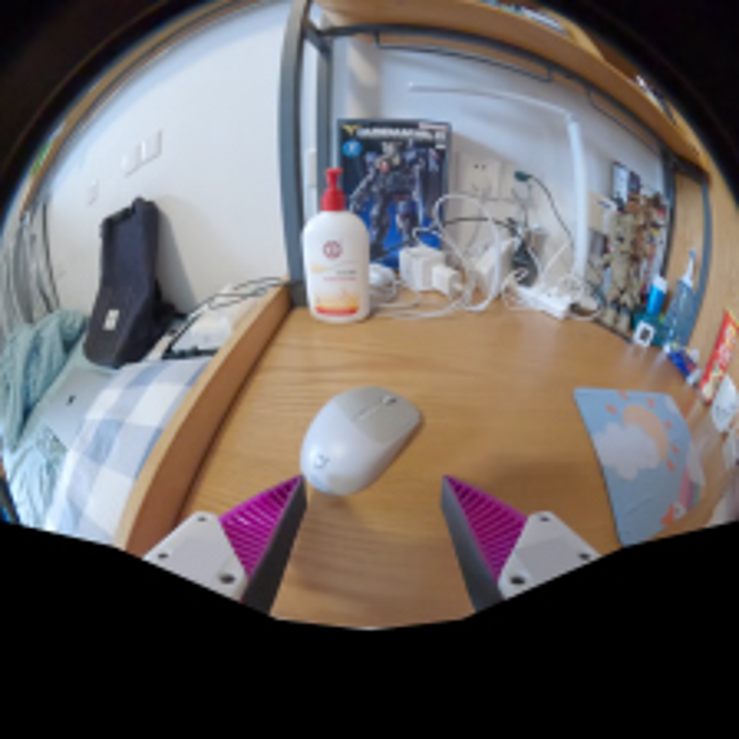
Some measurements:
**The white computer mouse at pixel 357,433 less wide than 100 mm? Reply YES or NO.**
YES.

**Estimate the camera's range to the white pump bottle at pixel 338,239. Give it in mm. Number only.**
313

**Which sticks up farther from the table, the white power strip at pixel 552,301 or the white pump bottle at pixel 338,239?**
white pump bottle

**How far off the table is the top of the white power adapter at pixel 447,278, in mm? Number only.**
49

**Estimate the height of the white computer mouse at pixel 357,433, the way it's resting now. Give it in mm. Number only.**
36

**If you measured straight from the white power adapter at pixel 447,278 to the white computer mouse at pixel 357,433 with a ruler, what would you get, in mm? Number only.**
317

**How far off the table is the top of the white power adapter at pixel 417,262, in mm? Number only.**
66

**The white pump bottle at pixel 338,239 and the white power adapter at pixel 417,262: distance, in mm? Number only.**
173

